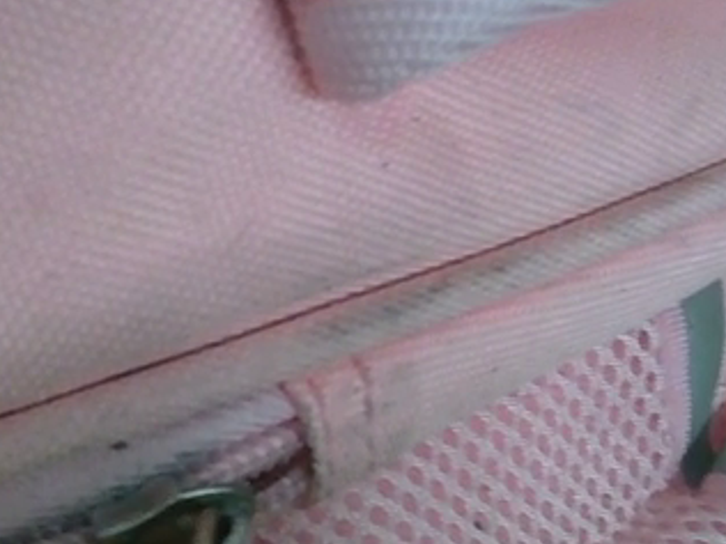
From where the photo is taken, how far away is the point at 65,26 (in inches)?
2.45

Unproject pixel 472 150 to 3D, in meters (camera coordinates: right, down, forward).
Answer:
(0.009, -0.010, 0.079)

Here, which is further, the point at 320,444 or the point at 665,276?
the point at 665,276

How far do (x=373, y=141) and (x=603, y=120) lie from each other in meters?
0.026

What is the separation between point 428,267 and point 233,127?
0.85 inches

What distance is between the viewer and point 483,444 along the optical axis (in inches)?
3.62

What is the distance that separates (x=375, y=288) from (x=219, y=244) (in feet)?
0.051

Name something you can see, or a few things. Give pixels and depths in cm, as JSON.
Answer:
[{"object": "metal slider", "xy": [175, 531], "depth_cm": 6.5}]

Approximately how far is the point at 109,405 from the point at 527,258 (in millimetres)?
40

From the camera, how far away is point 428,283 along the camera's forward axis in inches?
3.08

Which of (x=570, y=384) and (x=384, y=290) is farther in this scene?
(x=570, y=384)

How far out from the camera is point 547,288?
8.7 centimetres

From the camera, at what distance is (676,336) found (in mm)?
109

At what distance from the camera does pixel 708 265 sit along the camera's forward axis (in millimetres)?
94

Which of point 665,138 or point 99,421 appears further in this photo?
point 665,138

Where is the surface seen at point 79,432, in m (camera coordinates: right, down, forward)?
(-0.021, 0.012, 0.063)

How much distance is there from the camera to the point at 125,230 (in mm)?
63

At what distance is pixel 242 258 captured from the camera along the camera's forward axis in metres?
0.068
